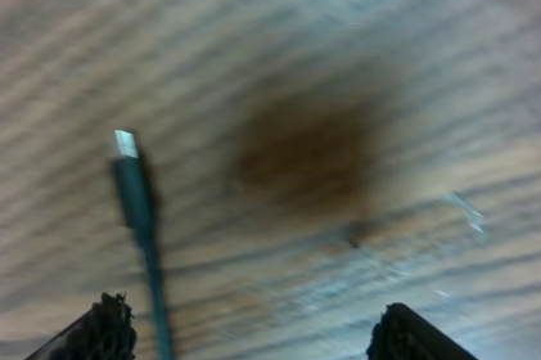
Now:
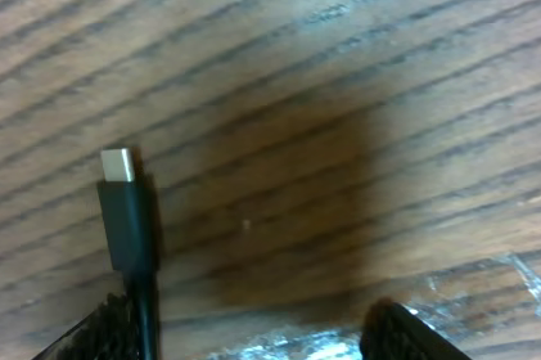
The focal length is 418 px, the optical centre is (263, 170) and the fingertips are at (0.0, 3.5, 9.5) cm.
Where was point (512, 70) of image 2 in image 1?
[437, 44]
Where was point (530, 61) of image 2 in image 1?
[450, 36]
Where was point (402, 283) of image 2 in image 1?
[366, 224]
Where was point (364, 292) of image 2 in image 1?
[337, 234]
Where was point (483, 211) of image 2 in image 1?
[426, 160]
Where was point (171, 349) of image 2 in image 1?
[182, 291]
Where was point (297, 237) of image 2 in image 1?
[280, 192]
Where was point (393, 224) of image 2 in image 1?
[356, 177]
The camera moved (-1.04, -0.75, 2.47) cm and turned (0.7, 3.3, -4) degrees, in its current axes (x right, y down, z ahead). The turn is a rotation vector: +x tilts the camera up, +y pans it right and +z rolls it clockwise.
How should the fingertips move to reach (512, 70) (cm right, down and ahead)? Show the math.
Same point in image 1: (437, 44)
Lens distortion: small
Corrected for the turn = (437, 44) rotated by (-0.7, -3.3, 4) degrees = (417, 64)
Parallax in x = 417 - 512 = -95 px
Pixels from centre = 417 - 263 = 154 px
Depth = (focal length × move right - pixels from centre × move ahead) / parallax = (418 × (-1.04) - 154 × 2.47) / (-95) = (-434.72 - 380.38) / (-95) = -815.1 / (-95) = 8.6 cm
Right of the camera = (x - centre x) × depth / focal length = (512 - 263) × 8.6 / 418 = 5.1 cm
Down from the camera = (y - centre y) × depth / focal length = (70 - 170) × 8.6 / 418 = -2.1 cm
From the fingertips = (right, down, depth) - fingertips = (5.1, -2.1, 8.6) - (0.0, 3.5, 9.5) = (5.1, -5.6, -0.9) cm
Would closing now pinch that exact spot? no
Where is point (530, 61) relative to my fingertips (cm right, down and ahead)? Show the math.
Same point in image 1: (450, 36)
Lens distortion: small
Corrected for the turn = (450, 36) rotated by (-0.7, -3.3, 4) degrees = (430, 57)
Parallax in x = 430 - 530 = -100 px
Pixels from centre = 430 - 263 = 167 px
Depth = (focal length × move right - pixels from centre × move ahead) / parallax = (418 × (-1.04) - 167 × 2.47) / (-100) = (-434.72 - 412.49) / (-100) = -847.21 / (-100) = 8.5 cm
Right of the camera = (x - centre x) × depth / focal length = (530 - 263) × 8.5 / 418 = 5.4 cm
Down from the camera = (y - centre y) × depth / focal length = (61 - 170) × 8.5 / 418 = -2.2 cm
From the fingertips = (right, down, depth) - fingertips = (5.4, -2.2, 8.5) - (0.0, 3.5, 9.5) = (5.4, -5.7, -1.0) cm
Would closing now pinch that exact spot? no
